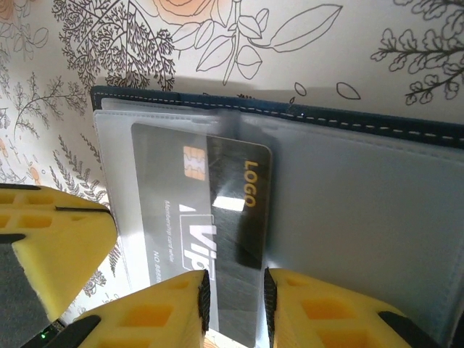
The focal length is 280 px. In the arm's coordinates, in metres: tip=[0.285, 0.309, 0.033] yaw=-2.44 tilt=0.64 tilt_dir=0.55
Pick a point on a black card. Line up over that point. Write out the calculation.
Black card: at (204, 184)
Where the gripper would land: (248, 270)
Offset right in the picture ≈ -0.016 m
Offset up in the picture ≈ 0.029 m
Picture right, in the arm's axes = (cos(yaw), sin(yaw)) = (cos(-2.44), sin(-2.44)) = (-0.764, -0.645)
Picture up, in the arm's axes = (-sin(yaw), cos(yaw)) = (0.645, -0.764)
Move = offset right × picture right + offset up × picture up = -0.016 × (-0.764, -0.645) + 0.029 × (0.645, -0.764) = (0.031, -0.012) m
New position = tip + move = (0.285, 0.309) + (0.031, -0.012) = (0.316, 0.297) m
Distance to move = √(0.031² + (-0.012)²) = 0.033 m
Lined up to begin with (within 0.02 m)? 0.033 ≥ 0.02, so no
